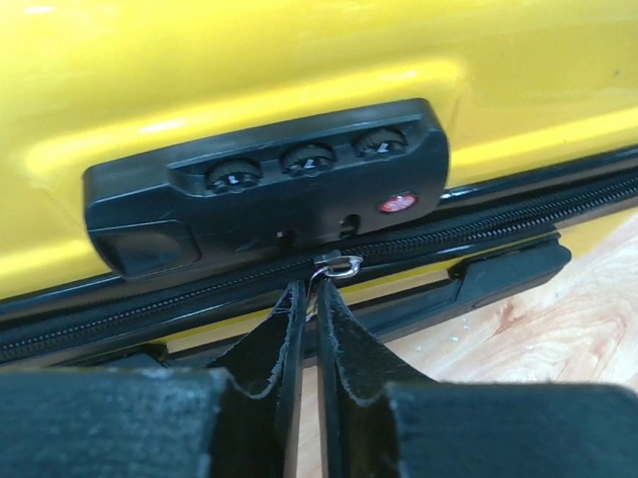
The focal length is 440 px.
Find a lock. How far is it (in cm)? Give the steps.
Pixel: (272, 185)
Endpoints: (90, 235), (447, 146)
Apparent span = sqrt((447 - 90)^2 + (235 - 146)^2) = 368 px
Actual span ≈ 7.8 cm
Depth = focal length * actual span / apparent span = 440 * 7.8 / 368 = 9.3 cm
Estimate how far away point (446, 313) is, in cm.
17.6
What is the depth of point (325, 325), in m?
0.103
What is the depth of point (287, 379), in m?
0.072
